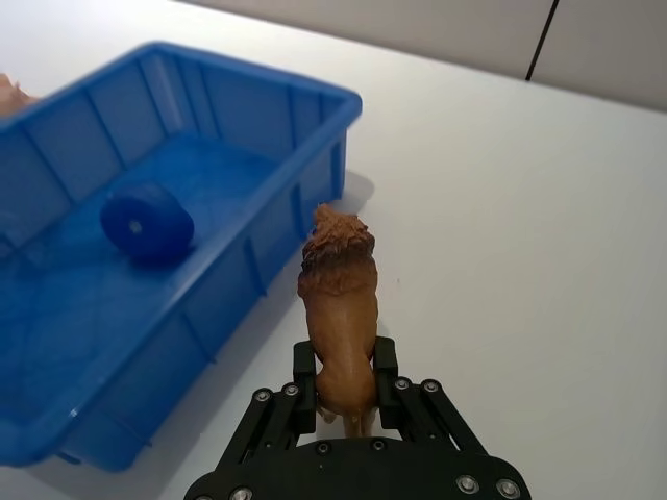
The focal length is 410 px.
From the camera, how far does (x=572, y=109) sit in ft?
1.207

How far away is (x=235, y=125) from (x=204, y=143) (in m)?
0.037

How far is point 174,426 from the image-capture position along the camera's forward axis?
195 millimetres

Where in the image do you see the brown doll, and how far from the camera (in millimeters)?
[339,282], 161 millimeters

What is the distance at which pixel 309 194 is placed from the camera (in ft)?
0.804

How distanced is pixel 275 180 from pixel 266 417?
0.368 feet

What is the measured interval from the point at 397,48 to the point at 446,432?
431 millimetres

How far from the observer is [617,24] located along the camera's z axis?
0.346 meters

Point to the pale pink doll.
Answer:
[8, 94]

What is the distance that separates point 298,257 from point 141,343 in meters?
0.125

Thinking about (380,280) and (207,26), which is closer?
(380,280)

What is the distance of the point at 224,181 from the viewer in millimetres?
306

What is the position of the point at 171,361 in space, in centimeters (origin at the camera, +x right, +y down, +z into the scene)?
(-7.0, 4.9, 17.9)

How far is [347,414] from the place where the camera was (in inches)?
5.99

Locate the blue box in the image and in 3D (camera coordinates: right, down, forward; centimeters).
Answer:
(314, 104), at (-1.1, -9.5, 26.5)

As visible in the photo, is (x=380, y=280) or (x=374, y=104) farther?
(x=374, y=104)

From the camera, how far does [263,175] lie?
1.013 feet

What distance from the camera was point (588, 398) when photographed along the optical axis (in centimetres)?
20.2

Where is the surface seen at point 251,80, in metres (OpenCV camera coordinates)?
(-0.054, -0.115, 0.277)

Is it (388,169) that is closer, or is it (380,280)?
(380,280)
